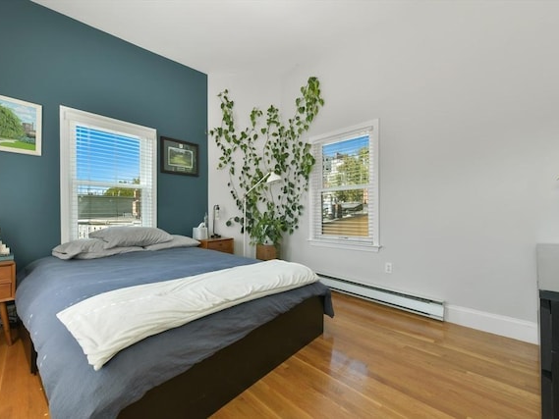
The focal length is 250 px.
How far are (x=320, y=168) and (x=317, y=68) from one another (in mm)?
1344

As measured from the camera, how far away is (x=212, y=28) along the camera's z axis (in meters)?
2.87

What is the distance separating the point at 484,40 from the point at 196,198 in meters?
3.57

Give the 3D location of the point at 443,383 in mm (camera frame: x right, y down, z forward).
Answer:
(968, 1032, 1555)

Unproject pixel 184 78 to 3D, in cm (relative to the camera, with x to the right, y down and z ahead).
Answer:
(-138, -190, 360)

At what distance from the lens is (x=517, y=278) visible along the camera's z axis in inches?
83.4

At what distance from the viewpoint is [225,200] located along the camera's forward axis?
391 cm

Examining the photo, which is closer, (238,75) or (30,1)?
(30,1)

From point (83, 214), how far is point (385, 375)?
3.20 meters

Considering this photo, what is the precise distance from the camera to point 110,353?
0.88 metres

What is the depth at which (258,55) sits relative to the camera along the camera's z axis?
3.42 m

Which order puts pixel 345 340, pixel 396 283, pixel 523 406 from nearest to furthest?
pixel 523 406 → pixel 345 340 → pixel 396 283

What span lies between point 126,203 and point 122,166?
0.46 metres

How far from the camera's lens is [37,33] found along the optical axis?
2.40 meters

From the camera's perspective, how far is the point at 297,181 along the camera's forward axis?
3674 mm

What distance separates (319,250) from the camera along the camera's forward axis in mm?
3457

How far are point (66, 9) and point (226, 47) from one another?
1.67m

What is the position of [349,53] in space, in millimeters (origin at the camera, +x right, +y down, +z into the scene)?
(842, -1909, 3145)

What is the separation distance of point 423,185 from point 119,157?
3421mm

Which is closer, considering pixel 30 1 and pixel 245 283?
pixel 245 283

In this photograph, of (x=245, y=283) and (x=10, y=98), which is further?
(x=10, y=98)

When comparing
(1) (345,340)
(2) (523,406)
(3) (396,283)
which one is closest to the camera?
(2) (523,406)

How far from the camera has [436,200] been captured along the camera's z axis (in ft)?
8.21
